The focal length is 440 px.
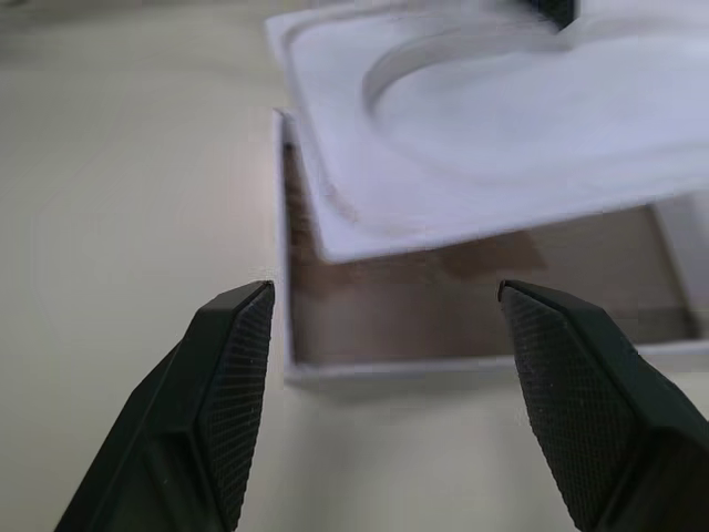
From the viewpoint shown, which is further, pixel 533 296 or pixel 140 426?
pixel 533 296

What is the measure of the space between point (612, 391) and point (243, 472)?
60 millimetres

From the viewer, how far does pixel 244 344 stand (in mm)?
77

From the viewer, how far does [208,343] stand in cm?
6.9

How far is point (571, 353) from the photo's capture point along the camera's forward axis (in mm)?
71

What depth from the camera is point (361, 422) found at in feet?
0.494

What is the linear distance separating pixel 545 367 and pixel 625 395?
20 millimetres

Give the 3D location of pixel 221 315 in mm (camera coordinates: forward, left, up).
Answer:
(75, 22, -9)

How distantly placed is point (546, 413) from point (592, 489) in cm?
1.5

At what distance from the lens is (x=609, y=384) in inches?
2.43

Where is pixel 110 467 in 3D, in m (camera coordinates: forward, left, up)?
(0.055, 0.030, -0.026)

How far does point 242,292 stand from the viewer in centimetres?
9.1

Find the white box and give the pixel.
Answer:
(465, 334)

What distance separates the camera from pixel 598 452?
6.4cm

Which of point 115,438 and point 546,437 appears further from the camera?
point 546,437

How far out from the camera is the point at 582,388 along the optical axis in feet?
0.221

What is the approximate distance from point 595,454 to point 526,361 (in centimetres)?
2.6
